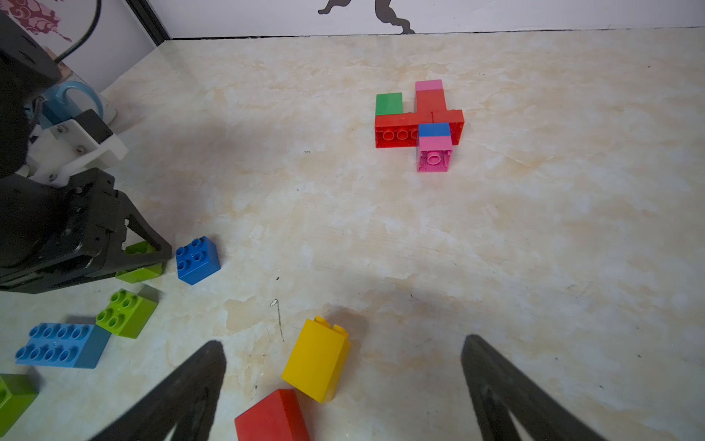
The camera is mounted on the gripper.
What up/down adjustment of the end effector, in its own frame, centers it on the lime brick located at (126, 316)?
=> Down by 9.1 centimeters
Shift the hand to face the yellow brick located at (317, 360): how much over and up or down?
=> Left by 1.9 centimeters / down by 7.2 centimeters
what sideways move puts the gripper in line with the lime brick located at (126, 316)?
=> Left by 19.8 centimeters
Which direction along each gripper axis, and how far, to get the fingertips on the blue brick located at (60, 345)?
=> Left by 25.4 centimeters / down by 11.0 centimeters / forward by 8.3 centimeters
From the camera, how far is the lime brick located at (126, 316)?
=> About 22.3 centimeters
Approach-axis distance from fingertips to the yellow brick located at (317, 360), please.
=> About 4.6 centimeters
